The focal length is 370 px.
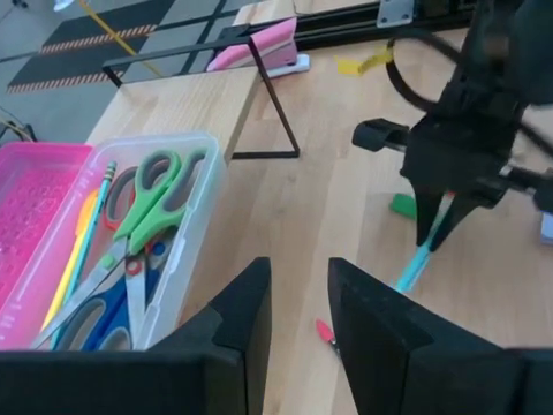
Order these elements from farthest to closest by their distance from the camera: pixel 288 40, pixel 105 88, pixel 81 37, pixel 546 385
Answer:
1. pixel 81 37
2. pixel 105 88
3. pixel 288 40
4. pixel 546 385

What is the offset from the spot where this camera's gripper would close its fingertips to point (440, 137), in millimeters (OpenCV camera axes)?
(103, -67, 144)

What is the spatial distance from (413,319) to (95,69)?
3.077 metres

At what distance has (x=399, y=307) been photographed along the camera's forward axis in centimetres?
7.4

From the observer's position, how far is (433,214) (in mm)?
331

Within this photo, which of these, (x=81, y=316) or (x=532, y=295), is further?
(x=532, y=295)

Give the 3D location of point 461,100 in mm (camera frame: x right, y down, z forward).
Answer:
(131, -76, 268)

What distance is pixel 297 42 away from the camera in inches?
24.02

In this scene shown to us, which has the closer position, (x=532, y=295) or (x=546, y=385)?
(x=546, y=385)

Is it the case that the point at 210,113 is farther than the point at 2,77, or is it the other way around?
the point at 2,77

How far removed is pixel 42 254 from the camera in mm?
288

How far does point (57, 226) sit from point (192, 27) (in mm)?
2646

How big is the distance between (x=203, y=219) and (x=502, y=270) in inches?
10.71

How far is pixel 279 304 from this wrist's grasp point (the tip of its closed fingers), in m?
0.295

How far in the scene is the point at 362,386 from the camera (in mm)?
79

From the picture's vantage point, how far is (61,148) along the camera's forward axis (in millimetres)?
373

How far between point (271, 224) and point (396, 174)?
0.516ft

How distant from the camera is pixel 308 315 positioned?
0.377 metres

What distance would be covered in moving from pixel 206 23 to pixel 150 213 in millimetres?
2640

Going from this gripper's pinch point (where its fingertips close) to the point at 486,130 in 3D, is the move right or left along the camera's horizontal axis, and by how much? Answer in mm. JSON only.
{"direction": "right", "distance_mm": 130}

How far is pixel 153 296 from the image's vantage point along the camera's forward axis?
0.843 ft

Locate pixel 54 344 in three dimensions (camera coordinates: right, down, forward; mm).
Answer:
(-155, 95, 254)

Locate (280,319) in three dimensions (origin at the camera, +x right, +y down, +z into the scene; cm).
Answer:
(0.4, 11.6, 38.3)

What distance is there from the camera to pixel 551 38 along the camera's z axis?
0.616ft

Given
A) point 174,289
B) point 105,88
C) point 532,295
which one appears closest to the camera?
point 174,289

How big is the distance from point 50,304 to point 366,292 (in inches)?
11.40

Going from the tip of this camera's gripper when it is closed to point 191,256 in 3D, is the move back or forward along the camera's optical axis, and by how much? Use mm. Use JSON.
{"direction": "forward", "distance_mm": 158}
